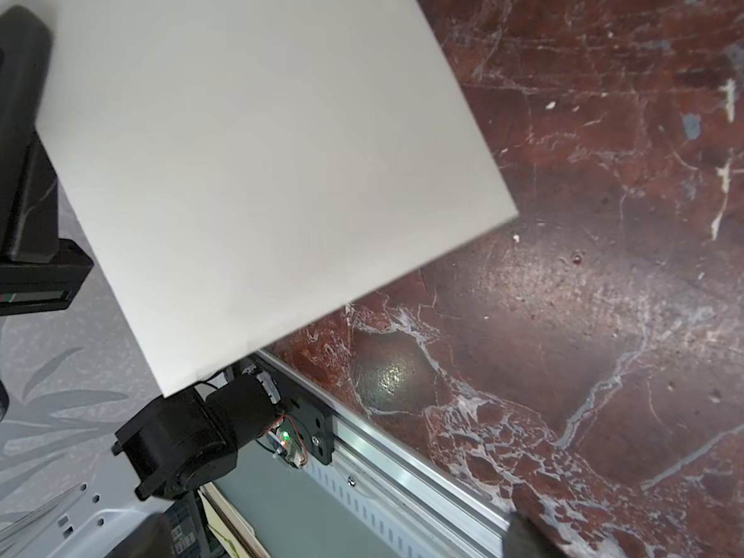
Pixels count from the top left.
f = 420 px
Does the paper at (261, 136) lie closer than 8cm to the tips of the claw?
Answer:
No
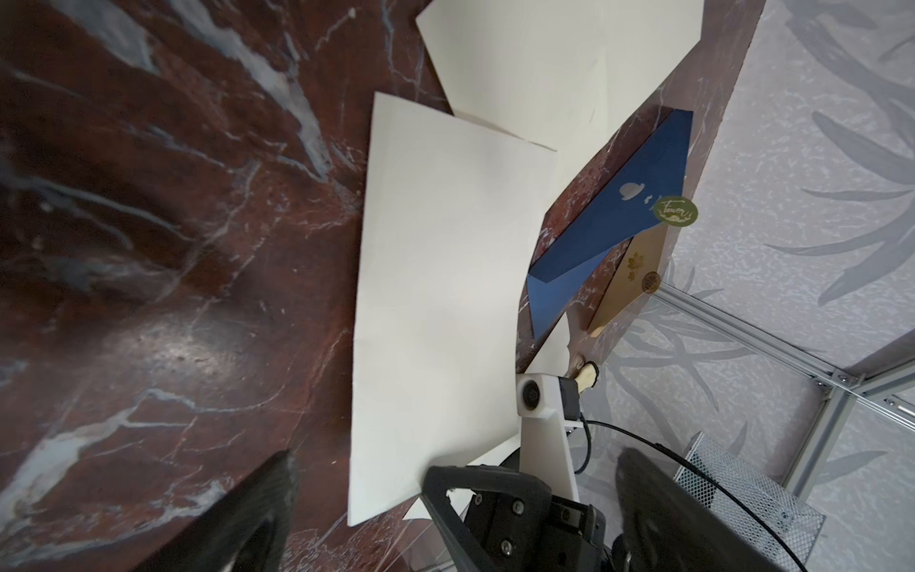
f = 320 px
Does the paper at (452, 221) lie closer than 24cm to the tips of the claw?
Answer:
Yes
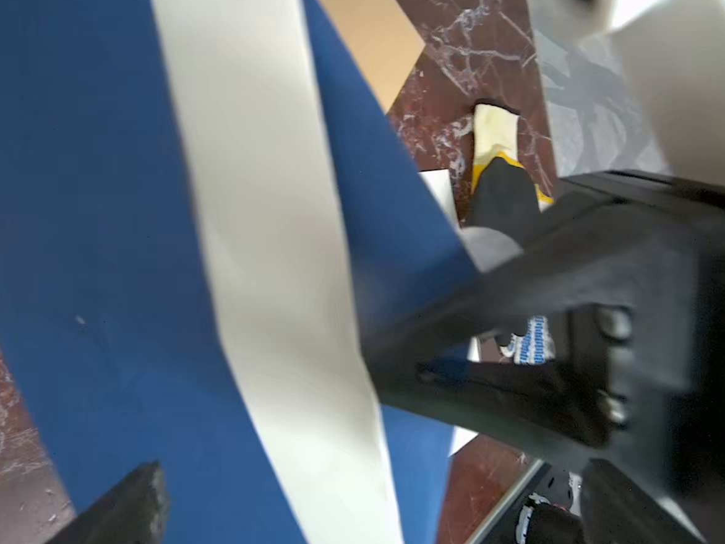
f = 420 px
Does the navy envelope lie closer than 5.8cm to the tips of the claw?
Answer:
No
